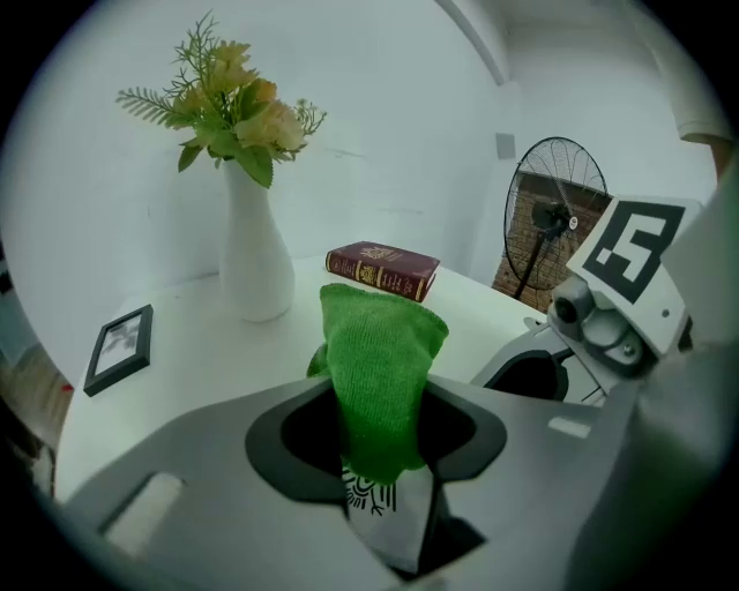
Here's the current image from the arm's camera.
**Question:** Which is at a greater distance from the camera, the green knitted cloth or the spot at (298, 163)? If it isn't there, say n/a.
**Answer:** The spot at (298, 163).

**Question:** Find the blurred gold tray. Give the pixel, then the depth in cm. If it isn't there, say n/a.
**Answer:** n/a

